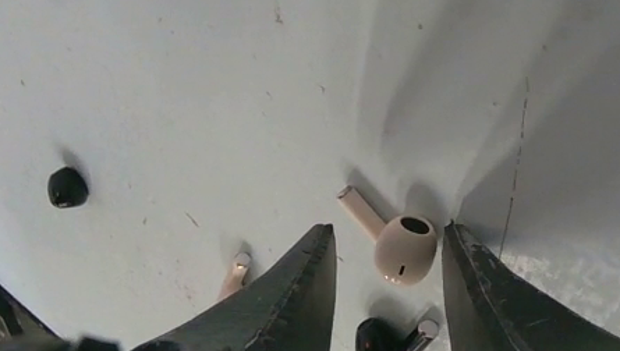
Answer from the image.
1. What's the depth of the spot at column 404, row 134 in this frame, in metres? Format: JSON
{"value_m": 0.141}
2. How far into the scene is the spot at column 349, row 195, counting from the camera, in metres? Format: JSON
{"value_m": 0.162}
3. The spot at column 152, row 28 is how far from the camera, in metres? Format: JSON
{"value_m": 0.186}
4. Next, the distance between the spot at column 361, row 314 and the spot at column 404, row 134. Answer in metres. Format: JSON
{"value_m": 0.075}
